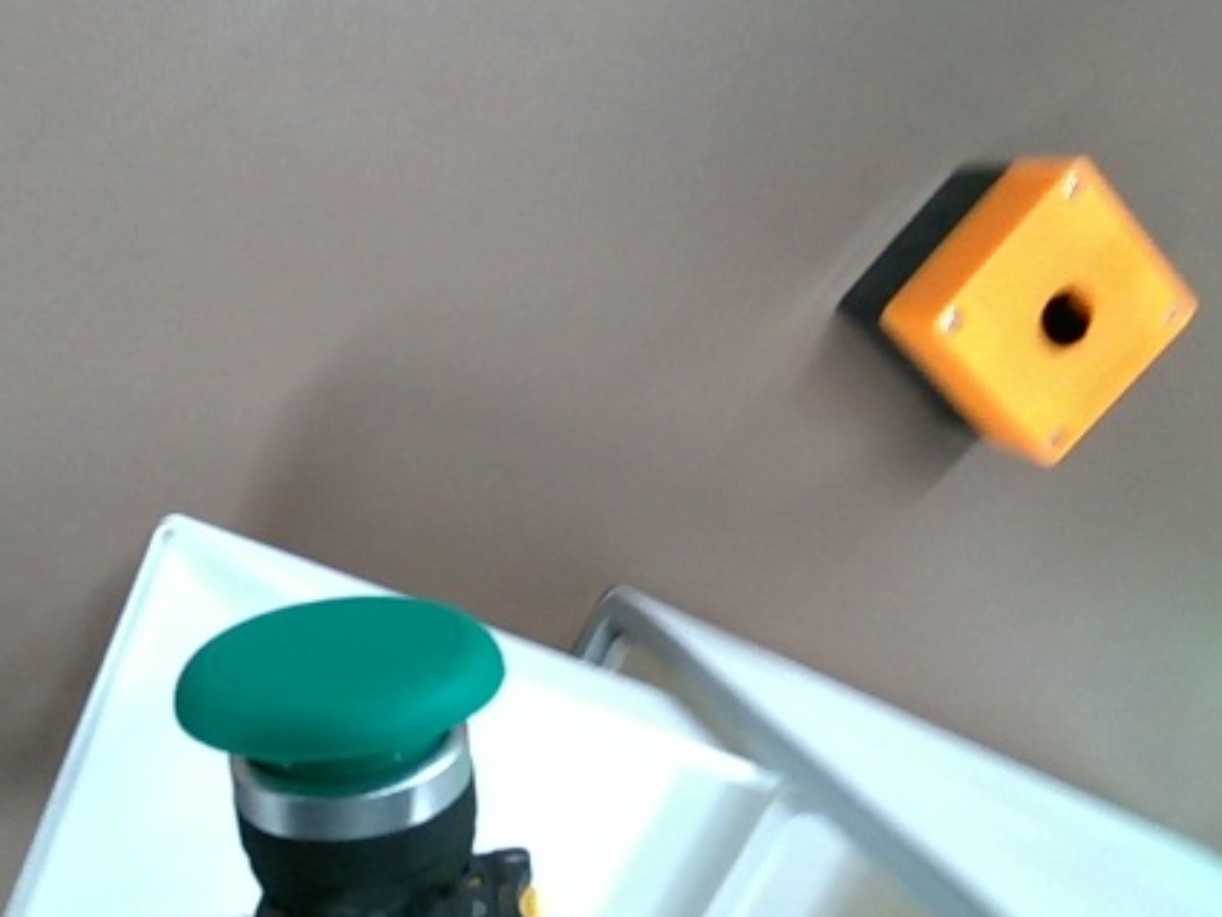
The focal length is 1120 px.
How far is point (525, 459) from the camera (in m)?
0.427
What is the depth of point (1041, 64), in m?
0.415
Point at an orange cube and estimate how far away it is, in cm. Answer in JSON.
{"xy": [1027, 309], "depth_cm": 38.0}
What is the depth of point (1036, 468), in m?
0.473
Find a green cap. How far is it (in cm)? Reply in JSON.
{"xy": [338, 681], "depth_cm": 12.8}
